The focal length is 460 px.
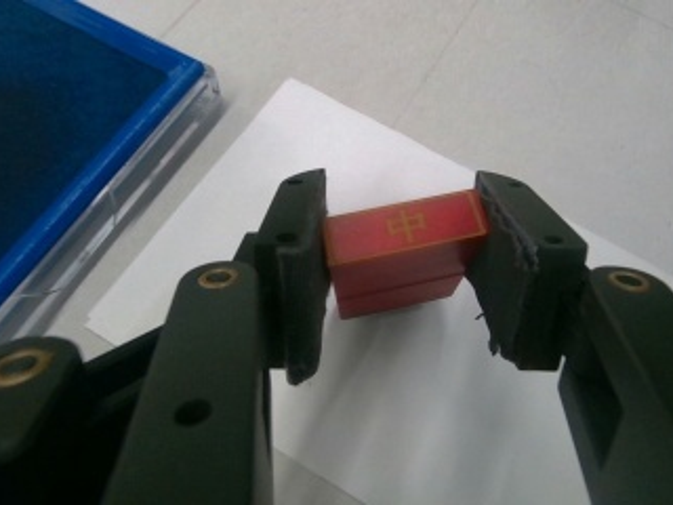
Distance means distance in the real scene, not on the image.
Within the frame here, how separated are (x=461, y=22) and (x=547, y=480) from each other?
163 millimetres

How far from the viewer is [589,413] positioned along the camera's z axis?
0.072 metres

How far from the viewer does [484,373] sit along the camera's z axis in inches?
5.06

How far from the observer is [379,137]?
15.7 centimetres

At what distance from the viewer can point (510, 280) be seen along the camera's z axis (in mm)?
87

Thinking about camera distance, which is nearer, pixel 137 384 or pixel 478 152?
pixel 137 384

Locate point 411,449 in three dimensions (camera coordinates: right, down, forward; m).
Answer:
(0.020, 0.053, 0.121)

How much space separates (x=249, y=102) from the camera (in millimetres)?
162

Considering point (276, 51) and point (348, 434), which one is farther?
point (276, 51)

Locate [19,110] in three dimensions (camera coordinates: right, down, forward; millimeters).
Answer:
(-94, -42, 142)

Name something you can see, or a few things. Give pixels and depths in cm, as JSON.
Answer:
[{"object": "small red stamp block", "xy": [404, 251], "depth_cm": 9.7}]

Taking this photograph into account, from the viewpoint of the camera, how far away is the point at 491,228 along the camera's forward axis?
0.097 m

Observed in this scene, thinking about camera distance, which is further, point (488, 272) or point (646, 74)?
point (646, 74)

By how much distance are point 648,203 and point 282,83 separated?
5.30 inches

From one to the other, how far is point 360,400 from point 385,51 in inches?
4.95

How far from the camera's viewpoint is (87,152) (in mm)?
137

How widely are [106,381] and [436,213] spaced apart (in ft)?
0.230

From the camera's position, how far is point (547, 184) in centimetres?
15.1
